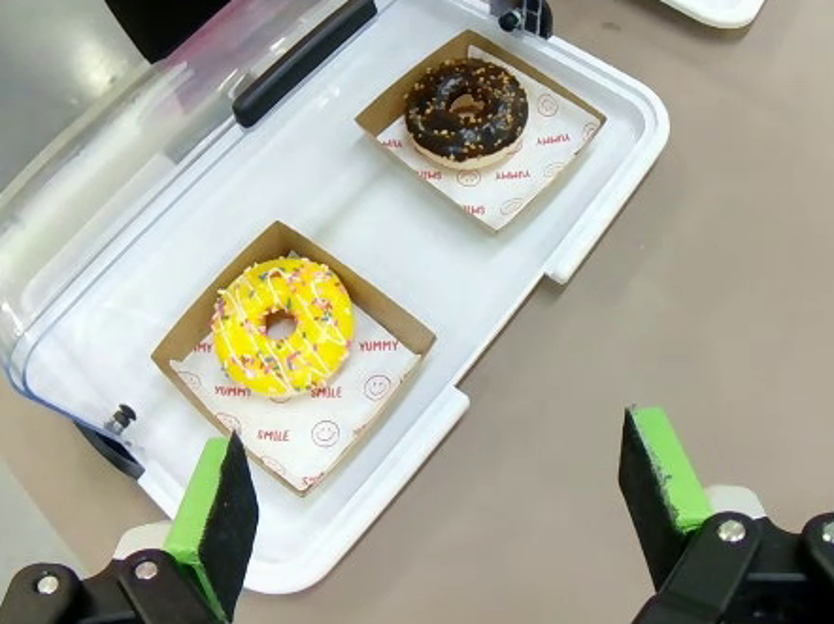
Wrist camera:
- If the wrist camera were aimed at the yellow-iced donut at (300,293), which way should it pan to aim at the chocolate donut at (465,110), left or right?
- Right
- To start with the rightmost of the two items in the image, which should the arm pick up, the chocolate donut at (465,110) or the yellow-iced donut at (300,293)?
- The chocolate donut
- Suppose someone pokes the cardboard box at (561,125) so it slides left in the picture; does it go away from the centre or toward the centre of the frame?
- Toward the centre
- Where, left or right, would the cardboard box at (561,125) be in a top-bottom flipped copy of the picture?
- Right
